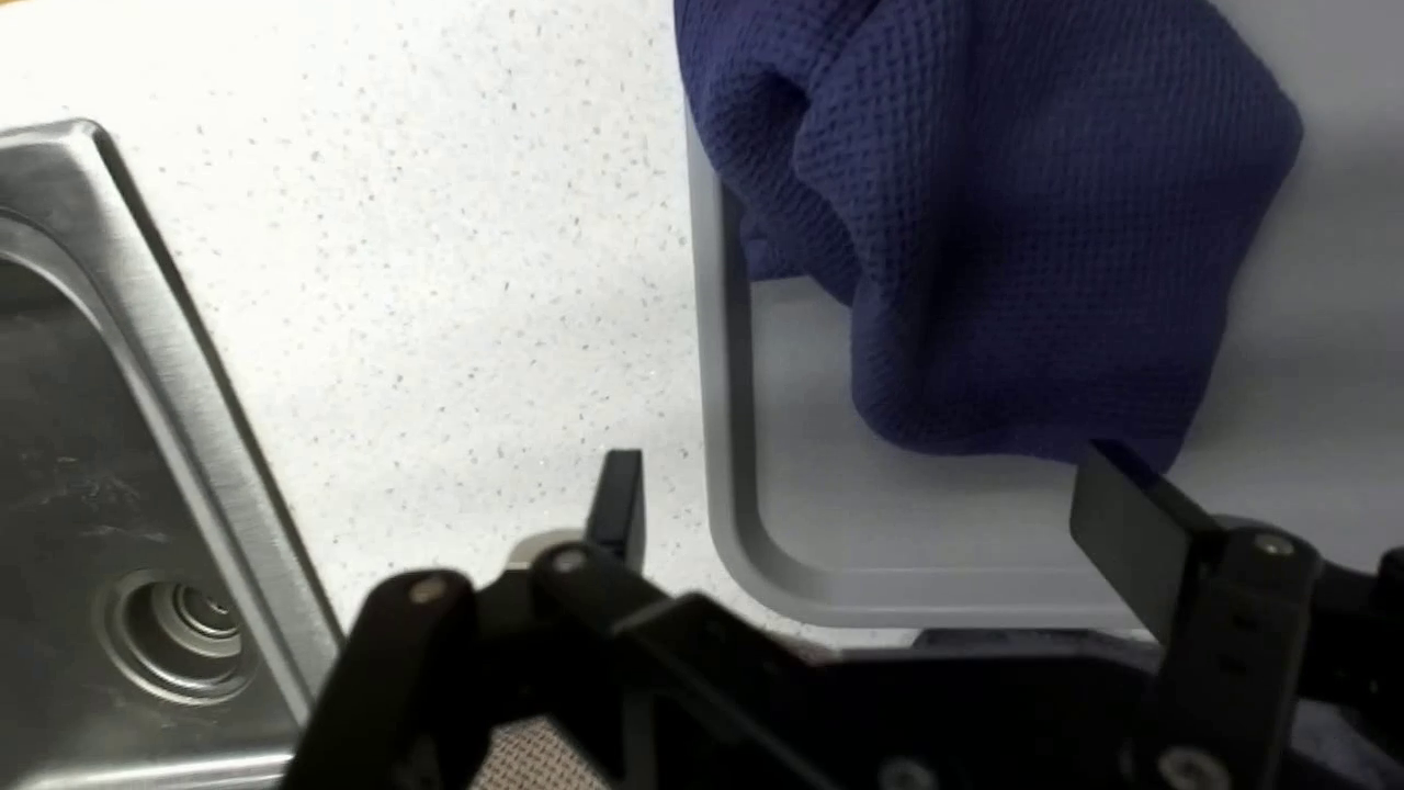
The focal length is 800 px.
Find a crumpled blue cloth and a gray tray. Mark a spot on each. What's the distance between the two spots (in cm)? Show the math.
Crumpled blue cloth: pixel (1043, 232), depth ≈ 27.0 cm
Gray tray: pixel (876, 538), depth ≈ 35.2 cm
Gap in the image plane ≈ 12.5 cm
Depth gap = 35.2 - 27.0 = 8.2 cm
Distance = √(gap in the image plane² + depth gap²) = √(12.5² + 8.2²) = 14.9 cm
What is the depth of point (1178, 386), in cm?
30.8
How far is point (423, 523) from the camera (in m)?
0.367
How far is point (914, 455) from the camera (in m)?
0.336
